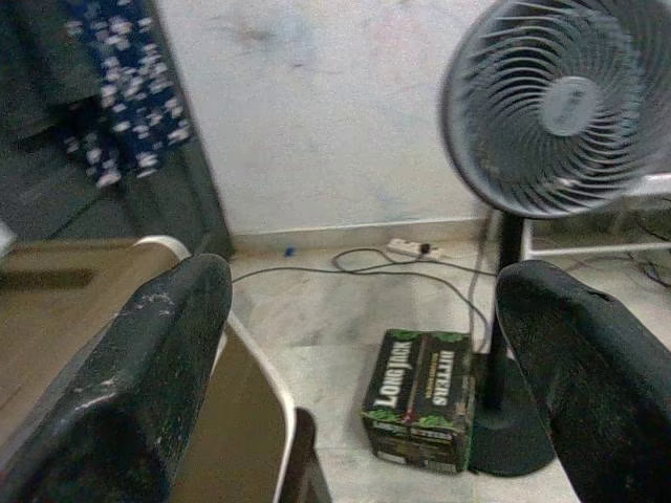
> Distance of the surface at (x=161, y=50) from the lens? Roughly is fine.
Its depth is about 113 cm.
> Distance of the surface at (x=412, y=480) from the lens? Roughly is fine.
Its depth is about 81 cm.
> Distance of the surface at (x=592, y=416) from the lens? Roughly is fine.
Its depth is about 7 cm.
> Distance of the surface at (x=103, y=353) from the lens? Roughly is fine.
Its depth is about 6 cm.
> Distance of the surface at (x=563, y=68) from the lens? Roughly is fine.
Its depth is about 44 cm.
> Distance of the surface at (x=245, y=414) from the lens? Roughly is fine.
Its depth is about 31 cm.
